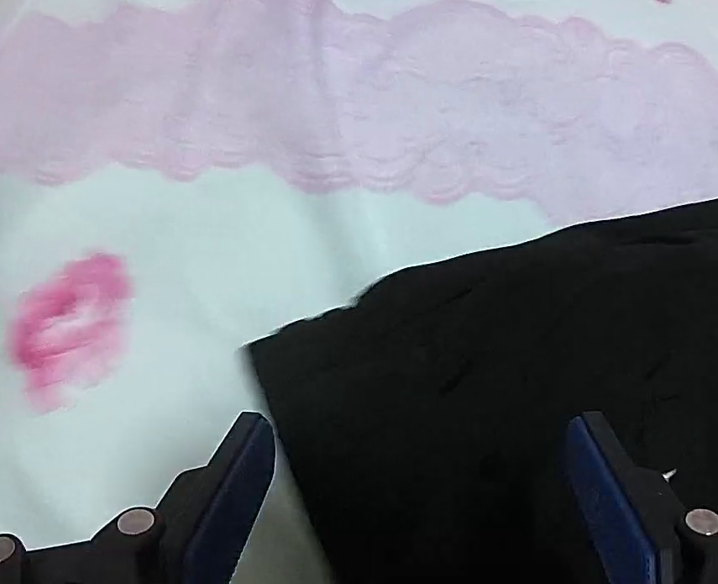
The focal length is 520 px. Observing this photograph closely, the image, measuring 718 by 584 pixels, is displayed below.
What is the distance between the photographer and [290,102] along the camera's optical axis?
0.237m

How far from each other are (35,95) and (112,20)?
65 millimetres

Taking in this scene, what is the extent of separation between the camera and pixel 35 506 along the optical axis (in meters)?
0.173

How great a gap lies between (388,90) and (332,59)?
3.5 cm

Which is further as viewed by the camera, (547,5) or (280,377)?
(547,5)

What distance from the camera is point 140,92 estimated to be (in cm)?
24.4

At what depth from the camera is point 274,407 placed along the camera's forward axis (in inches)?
7.06

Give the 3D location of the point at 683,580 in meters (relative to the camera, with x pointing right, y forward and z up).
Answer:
(0.048, 0.058, -0.044)

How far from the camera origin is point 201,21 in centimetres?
25.5

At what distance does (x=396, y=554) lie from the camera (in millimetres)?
146

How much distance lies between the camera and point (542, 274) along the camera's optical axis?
0.177 meters

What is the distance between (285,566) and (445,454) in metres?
0.079

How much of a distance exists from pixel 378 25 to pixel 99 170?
0.533 feet

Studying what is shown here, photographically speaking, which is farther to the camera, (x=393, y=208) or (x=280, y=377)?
(x=393, y=208)

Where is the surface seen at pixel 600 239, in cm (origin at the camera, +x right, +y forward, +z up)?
(10.1, 20.0, 2.2)

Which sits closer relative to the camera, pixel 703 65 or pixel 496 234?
pixel 496 234

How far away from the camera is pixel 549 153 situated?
9.05 inches

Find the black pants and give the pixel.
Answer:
(635, 439)
